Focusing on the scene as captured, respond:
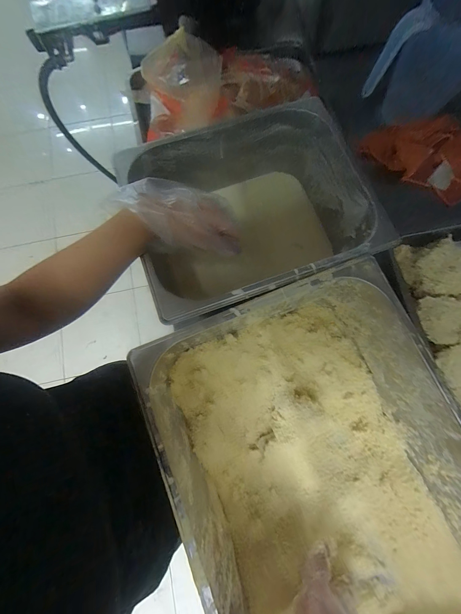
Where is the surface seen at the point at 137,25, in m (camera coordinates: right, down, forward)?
(-0.202, -0.611, 0.526)

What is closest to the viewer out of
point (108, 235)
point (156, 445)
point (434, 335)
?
point (156, 445)

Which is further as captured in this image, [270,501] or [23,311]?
[270,501]

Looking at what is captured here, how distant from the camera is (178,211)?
0.275m

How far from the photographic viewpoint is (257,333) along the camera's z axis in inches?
14.20

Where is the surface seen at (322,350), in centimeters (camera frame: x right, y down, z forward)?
(14.4, 6.8, 38.0)

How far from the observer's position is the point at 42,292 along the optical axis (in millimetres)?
292

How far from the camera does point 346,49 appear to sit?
0.505m

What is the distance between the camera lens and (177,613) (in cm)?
100.3

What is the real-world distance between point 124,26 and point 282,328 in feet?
2.334

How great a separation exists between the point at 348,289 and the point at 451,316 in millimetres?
209

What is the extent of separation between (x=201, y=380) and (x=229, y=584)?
0.715 feet

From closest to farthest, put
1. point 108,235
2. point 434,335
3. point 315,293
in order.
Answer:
point 108,235, point 315,293, point 434,335

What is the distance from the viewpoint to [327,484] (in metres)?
0.362

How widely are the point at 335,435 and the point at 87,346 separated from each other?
123.4 cm

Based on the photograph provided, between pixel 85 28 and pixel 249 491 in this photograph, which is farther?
pixel 85 28

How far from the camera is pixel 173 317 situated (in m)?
0.287

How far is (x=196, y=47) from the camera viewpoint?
1.325 feet

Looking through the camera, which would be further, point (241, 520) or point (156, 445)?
point (241, 520)

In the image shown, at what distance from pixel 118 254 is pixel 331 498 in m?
0.450

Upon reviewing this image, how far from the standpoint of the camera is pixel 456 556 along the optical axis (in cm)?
32.5

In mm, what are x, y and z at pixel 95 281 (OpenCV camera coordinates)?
(-173, -32, 310)

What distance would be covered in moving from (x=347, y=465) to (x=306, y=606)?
167 millimetres
